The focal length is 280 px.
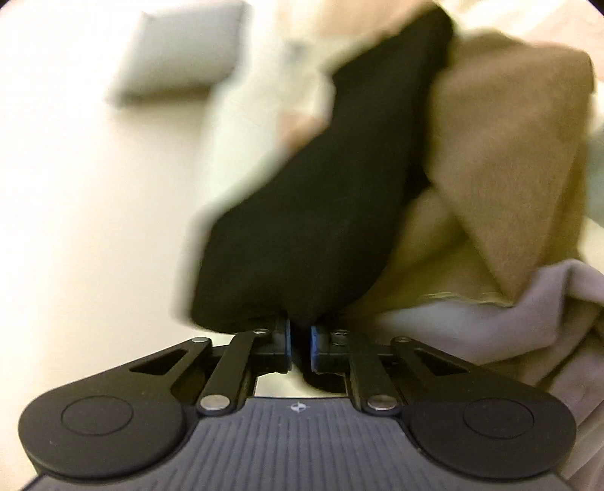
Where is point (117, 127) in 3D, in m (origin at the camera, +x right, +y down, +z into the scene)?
(-0.548, -0.387, 0.635)

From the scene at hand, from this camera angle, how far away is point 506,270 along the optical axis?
10.0 centimetres

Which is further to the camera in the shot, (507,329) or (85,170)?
(85,170)

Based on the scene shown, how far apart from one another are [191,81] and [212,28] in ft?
0.61

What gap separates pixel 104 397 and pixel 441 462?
0.245 ft

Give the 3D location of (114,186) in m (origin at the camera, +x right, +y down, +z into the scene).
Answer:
(-0.525, -0.202, 0.642)

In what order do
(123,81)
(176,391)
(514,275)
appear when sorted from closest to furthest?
(176,391), (514,275), (123,81)

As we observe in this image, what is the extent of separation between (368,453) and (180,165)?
2.637ft

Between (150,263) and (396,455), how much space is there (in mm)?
767

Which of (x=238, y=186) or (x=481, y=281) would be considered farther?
(x=238, y=186)

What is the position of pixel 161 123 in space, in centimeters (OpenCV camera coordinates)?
(-41.3, -39.5, 67.8)

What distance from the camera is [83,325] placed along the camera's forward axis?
60.8 centimetres

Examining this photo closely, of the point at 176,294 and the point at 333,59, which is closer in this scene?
the point at 333,59

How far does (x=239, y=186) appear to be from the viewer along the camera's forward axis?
0.60 meters

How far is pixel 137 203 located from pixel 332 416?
78.7 centimetres

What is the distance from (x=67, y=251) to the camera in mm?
594

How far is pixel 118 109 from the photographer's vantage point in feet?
2.07

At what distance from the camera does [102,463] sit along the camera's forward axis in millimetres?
32

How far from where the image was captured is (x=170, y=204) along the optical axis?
2.282 ft

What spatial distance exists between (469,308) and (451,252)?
0.03 metres

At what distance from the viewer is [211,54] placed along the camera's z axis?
587 mm

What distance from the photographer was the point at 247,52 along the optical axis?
23.85 inches

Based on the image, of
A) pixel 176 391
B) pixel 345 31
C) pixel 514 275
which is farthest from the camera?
pixel 345 31
